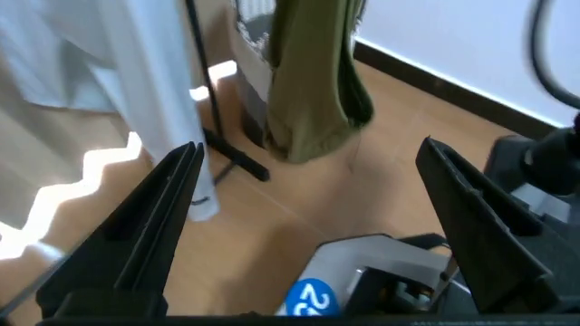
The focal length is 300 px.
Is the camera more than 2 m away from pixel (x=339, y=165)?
Nope.
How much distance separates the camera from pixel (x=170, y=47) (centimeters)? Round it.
The camera is 38 cm from pixel (x=170, y=47).
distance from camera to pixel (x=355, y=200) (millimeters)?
Close to 1010 mm.
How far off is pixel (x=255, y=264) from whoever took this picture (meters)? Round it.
Looks like 0.88 m.
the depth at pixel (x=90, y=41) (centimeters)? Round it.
Pixel (x=90, y=41) sits about 46 cm away.
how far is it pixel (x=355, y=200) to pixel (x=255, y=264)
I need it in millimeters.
About 391 mm, straight-line.
